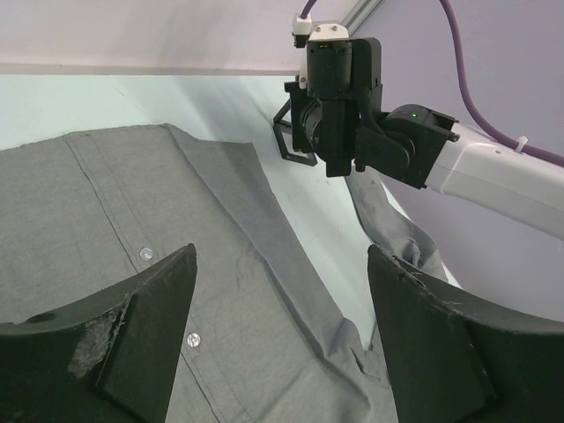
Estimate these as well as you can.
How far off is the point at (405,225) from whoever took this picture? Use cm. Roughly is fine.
~60 centimetres
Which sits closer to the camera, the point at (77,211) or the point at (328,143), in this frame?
the point at (77,211)
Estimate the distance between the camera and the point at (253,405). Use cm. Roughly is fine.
~31 centimetres
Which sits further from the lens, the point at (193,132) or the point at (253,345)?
the point at (193,132)
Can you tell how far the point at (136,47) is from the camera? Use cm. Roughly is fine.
~42 centimetres
